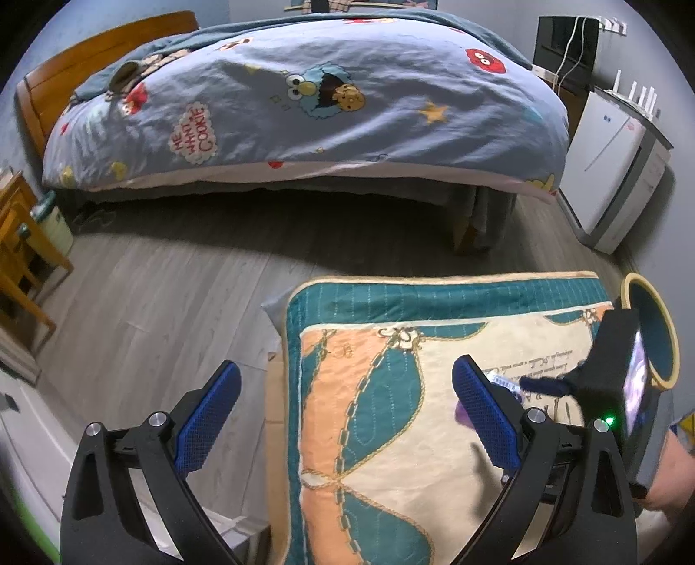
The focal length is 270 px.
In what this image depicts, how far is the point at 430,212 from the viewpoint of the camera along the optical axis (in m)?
0.762

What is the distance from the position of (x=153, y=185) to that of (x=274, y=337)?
578 mm

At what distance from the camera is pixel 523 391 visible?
24.5 cm

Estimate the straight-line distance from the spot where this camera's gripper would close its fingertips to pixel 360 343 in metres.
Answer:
0.151

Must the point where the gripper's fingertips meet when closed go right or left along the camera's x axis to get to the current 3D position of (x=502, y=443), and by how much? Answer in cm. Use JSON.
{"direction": "right", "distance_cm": 4.8}

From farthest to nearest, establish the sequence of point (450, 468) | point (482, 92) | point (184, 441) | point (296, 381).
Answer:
point (482, 92), point (296, 381), point (450, 468), point (184, 441)

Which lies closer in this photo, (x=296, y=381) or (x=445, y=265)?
(x=296, y=381)

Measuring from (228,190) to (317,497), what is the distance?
0.688m

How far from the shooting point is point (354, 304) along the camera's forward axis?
301 millimetres

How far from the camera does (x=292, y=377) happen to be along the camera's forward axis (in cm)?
28.8

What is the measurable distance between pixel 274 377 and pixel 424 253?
463 millimetres

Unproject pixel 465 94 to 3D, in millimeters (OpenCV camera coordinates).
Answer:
(197, -322, 330)

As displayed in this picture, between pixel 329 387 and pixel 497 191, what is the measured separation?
48.6cm

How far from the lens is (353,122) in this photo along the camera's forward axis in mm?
420

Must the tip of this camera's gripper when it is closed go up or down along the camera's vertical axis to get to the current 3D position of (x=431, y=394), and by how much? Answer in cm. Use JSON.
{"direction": "down", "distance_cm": 7.5}

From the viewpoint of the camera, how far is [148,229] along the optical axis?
727 mm

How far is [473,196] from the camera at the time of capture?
0.478 metres

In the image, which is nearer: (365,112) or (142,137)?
(365,112)

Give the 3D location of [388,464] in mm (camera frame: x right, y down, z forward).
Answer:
(38, 164, 206)

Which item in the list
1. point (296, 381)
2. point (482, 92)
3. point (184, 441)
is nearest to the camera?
point (184, 441)

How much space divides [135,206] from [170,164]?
0.518 metres

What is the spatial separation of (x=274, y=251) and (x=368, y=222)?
26.9 cm

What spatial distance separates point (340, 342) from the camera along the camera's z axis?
27.9 cm

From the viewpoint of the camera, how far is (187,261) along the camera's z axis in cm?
64.2

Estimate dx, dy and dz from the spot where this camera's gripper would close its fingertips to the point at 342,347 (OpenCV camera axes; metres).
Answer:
(-0.005, 0.028, 0.145)

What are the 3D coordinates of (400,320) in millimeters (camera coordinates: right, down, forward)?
(58, 37, 293)
